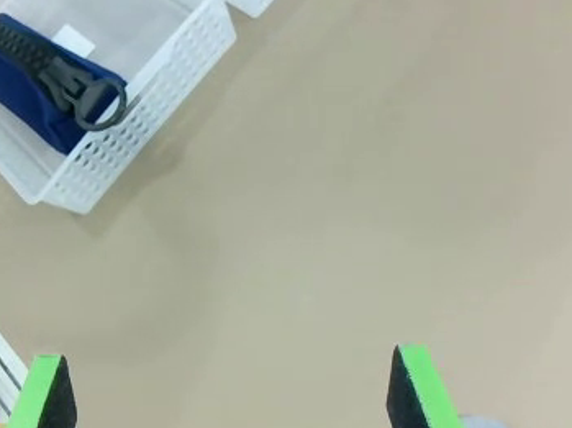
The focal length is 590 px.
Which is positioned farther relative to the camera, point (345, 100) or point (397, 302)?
point (345, 100)

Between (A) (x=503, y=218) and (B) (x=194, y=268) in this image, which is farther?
(B) (x=194, y=268)

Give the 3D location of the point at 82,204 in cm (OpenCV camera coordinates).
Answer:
(-15.7, -0.7, 44.4)

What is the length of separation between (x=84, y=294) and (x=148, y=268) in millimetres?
57

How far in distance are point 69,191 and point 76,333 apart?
0.364ft

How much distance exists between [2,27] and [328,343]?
34.4 centimetres

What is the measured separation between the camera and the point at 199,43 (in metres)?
0.428

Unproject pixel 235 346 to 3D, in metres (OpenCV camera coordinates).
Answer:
(-0.034, 0.092, 0.405)

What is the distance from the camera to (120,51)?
49.7 centimetres

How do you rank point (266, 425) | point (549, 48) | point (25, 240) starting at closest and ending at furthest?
point (266, 425), point (549, 48), point (25, 240)

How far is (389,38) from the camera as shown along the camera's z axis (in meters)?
0.444

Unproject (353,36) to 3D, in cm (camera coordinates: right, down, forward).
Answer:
(5.4, -13.8, 45.1)

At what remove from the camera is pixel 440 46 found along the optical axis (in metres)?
0.433

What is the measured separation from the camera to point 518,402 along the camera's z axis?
1.160 ft

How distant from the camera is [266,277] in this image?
41.4 centimetres

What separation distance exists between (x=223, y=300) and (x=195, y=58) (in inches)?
7.24

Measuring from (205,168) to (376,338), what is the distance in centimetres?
17.9

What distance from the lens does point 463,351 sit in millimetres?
371

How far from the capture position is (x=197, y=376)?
404 mm

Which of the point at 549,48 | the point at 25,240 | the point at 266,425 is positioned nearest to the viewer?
the point at 266,425

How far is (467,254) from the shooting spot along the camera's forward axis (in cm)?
38.8

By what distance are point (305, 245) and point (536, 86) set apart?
0.680 ft
